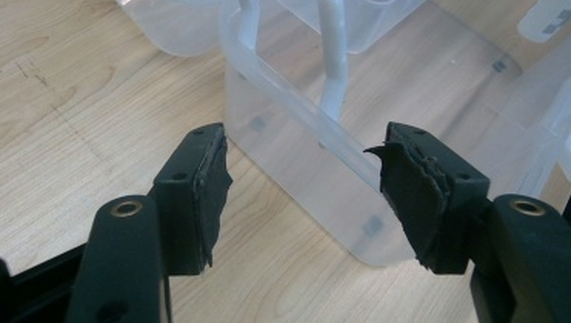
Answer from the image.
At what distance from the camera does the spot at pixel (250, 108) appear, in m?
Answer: 0.23 m
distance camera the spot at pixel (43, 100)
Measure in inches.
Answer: 10 in
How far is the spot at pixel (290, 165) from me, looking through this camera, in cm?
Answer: 26 cm
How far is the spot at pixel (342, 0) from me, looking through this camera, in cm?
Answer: 13 cm
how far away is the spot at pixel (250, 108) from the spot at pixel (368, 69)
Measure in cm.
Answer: 15 cm
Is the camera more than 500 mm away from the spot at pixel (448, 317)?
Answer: no
